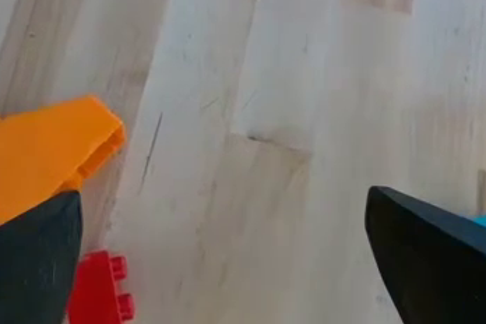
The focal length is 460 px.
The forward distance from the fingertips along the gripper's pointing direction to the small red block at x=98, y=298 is 4.6 centimeters.
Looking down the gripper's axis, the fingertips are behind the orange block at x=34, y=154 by 7.6 centimeters.
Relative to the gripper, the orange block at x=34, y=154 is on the left.
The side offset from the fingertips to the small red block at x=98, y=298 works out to 4.7 centimeters left.
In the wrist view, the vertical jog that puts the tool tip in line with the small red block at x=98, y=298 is 6.3 centimeters down.
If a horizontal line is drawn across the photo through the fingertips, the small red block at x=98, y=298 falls below it.
